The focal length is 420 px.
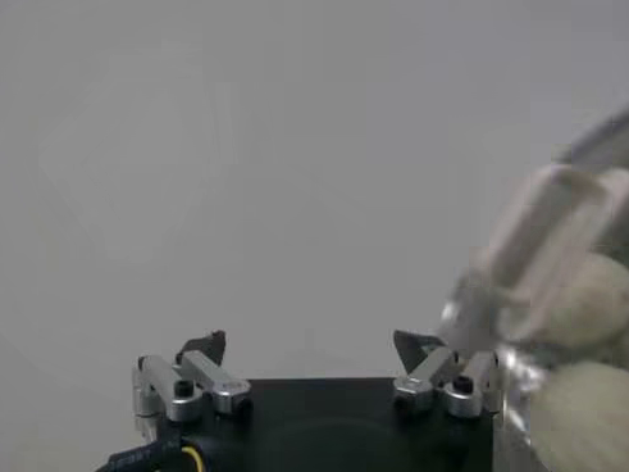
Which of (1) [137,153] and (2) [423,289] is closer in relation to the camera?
(1) [137,153]

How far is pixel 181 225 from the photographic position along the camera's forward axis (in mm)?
529

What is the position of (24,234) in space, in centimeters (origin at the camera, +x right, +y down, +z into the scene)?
(-36.7, -0.2, 50.7)

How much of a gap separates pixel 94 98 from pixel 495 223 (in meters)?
0.53

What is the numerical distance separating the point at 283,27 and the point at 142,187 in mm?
267

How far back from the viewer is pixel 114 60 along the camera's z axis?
503 millimetres

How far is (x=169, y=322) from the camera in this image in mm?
542

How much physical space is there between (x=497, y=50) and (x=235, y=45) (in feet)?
1.07

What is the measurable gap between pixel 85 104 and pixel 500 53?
51.7 cm

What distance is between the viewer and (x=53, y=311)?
52.2cm

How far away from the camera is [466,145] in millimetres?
548

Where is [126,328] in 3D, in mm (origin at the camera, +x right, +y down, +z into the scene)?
(-248, 122, 536)

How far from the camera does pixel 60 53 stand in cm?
49.4

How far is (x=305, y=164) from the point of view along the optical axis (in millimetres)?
534

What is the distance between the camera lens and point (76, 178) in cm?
50.9

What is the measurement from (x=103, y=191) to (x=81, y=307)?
153mm

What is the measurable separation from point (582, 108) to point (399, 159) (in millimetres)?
234

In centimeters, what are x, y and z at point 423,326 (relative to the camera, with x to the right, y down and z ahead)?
(14.5, 12.1, 57.4)

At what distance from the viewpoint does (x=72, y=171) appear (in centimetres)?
50.7
